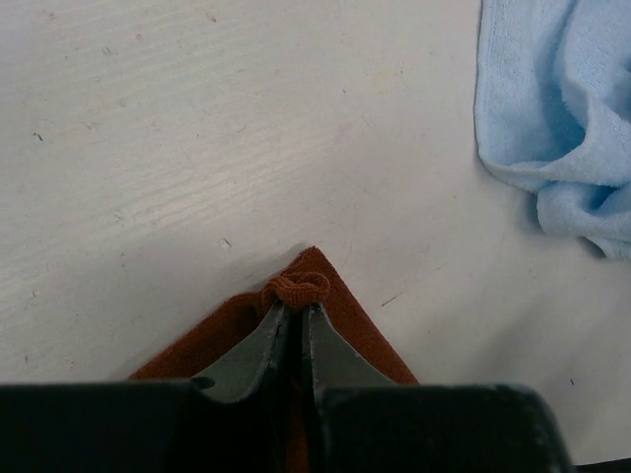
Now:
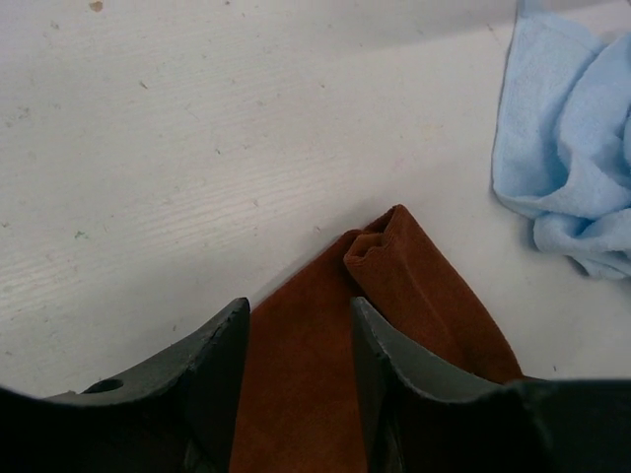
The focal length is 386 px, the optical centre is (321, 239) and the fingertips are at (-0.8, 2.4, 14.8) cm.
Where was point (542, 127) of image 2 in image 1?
[538, 64]
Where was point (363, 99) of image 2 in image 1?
[281, 37]
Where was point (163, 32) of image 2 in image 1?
out of view
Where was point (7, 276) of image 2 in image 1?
out of view
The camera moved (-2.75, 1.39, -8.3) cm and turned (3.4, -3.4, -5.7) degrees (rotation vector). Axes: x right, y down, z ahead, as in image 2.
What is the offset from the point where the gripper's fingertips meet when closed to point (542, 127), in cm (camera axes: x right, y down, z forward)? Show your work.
Same point in image 1: (538, 64)
Lens distortion: small
Without the rotation = (538, 64) rotated by (-3.4, 3.4, 5.7) degrees = (579, 109)
Shift in x = 579 - 542 = 37 px
Pixels from centre = 579 - 321 = 258 px
Depth = (focal length * move right - pixels from centre * move ahead) / shift = (386 * (-2.75) - 258 * (-8.3)) / 37 = (-1061.5 - (-2141.4)) / 37 = 1079.9 / 37 = 29.2 cm
Right of the camera ≈ 16.9 cm
Down from the camera ≈ -8.6 cm
Offset = (right, down, depth) - fingertips = (16.9, -8.6, 29.2) - (-0.8, 2.4, 14.8) = (17.7, -11.0, 14.4) cm
Would closing now pinch that exact spot? no
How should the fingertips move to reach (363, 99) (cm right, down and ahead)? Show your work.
Same point in image 1: (281, 37)
Lens distortion: small
Without the rotation = (281, 37) rotated by (-3.4, 3.4, 5.7) degrees = (323, 64)
Shift in x = 323 - 363 = -40 px
Pixels from centre = 323 - 321 = 2 px
Depth = (focal length * move right - pixels from centre * move ahead) / shift = (386 * (-2.75) - 2 * (-8.3)) / (-40) = (-1061.5 - (-16.6)) / (-40) = -1044.9 / (-40) = 26.1 cm
Right of the camera = (x - centre x) * depth / focal length = (363 - 321) * 26.1 / 386 = 2.8 cm
Down from the camera = (y - centre y) * depth / focal length = (99 - 239) * 26.1 / 386 = -9.5 cm
Offset = (right, down, depth) - fingertips = (2.8, -9.5, 26.1) - (-0.8, 2.4, 14.8) = (3.6, -11.9, 11.3) cm
Would closing now pinch that exact spot? no
